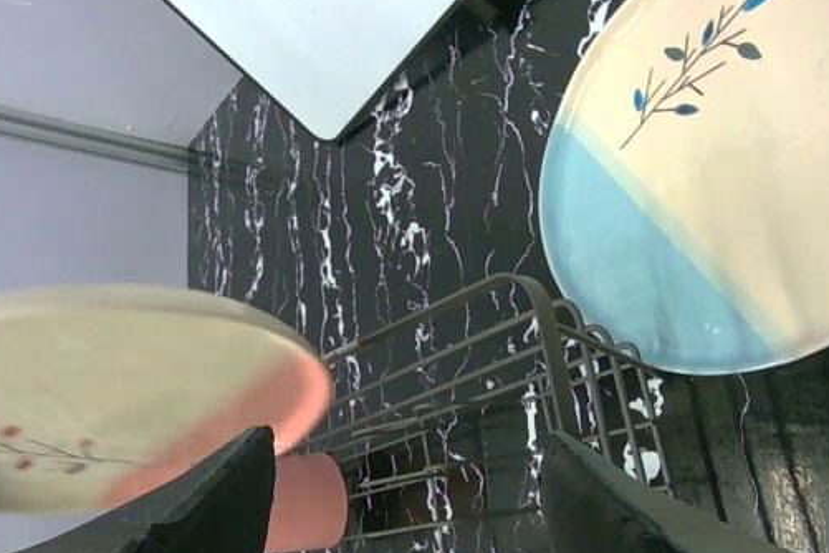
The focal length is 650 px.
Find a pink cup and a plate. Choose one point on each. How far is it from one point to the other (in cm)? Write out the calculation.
Pink cup: pixel (308, 515), depth ≈ 49.2 cm
Plate: pixel (735, 196), depth ≈ 28.3 cm
Offset across the image ≈ 29.1 cm
Depth offset = 49.2 - 28.3 = 20.9 cm
Distance = √(offset across the image² + depth offset²) = √(29.1² + 20.9²) = 35.8 cm
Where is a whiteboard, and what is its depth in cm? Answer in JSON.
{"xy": [320, 25], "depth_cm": 50.6}
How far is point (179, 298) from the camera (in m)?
0.233
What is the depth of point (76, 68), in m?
0.765
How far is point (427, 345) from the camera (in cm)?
48.2
